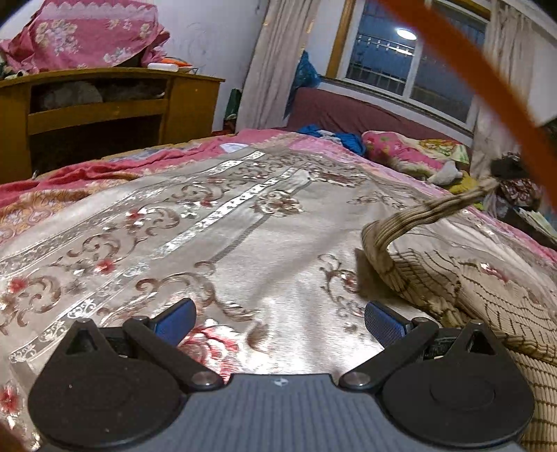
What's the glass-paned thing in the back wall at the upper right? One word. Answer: Window
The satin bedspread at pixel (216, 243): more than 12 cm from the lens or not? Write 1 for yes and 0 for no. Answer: 1
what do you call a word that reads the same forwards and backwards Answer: A palindrome
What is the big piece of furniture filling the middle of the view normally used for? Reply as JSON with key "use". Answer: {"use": "sleeping"}
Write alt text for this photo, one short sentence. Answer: A patterned cloth is partly lifted off a shiny embroidered bedspread in a bedroom.
